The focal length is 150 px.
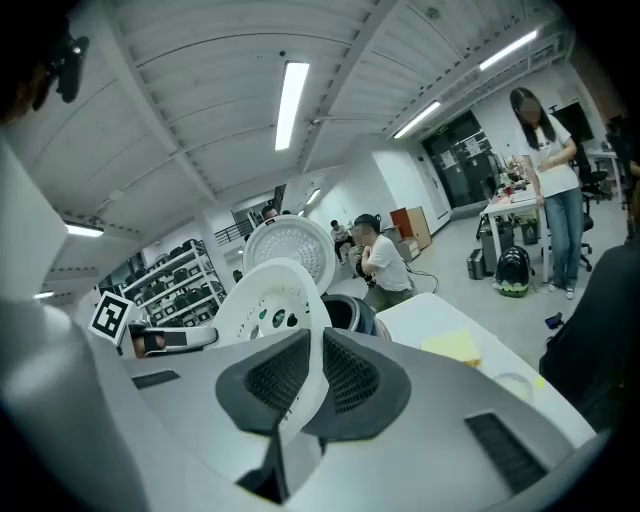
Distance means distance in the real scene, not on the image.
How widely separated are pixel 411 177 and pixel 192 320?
5.660 metres

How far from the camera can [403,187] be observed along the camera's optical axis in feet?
9.810

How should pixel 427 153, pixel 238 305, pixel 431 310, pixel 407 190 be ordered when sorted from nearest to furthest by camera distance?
pixel 238 305 < pixel 431 310 < pixel 407 190 < pixel 427 153

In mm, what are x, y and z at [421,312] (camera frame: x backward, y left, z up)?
(-448, -365, -206)

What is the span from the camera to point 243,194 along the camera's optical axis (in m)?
2.894

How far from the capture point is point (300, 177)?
10.981 ft

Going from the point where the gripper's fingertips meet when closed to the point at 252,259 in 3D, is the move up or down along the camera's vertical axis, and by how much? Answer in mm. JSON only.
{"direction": "up", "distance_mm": 36}

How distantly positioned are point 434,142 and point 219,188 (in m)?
5.662

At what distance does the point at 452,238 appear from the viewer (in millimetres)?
2557

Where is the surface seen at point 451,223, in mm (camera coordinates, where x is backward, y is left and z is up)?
(-3366, -3751, 841)

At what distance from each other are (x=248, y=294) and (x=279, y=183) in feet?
11.346

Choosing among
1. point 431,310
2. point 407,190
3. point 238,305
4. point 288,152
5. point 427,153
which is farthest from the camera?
point 427,153

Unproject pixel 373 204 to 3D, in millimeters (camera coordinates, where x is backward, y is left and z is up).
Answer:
(-3414, -1353, 1181)

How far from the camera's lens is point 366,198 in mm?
3521

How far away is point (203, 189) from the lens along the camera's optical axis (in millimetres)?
2127

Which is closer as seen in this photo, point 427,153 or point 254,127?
point 254,127

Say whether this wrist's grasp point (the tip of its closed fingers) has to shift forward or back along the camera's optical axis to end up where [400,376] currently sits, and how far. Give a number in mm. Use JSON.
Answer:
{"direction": "back", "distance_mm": 55}

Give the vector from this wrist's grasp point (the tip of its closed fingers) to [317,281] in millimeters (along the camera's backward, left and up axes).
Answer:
(-326, -8, -28)

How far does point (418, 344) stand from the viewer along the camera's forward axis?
33.6cm

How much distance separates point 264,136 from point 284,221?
2357 mm

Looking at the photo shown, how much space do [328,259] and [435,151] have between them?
5300 mm

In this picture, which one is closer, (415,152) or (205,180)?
(205,180)

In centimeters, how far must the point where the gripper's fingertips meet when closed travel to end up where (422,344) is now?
37.8

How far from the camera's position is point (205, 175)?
2046 millimetres

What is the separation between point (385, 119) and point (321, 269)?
3.707 m

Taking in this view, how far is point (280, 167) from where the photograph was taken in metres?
3.016
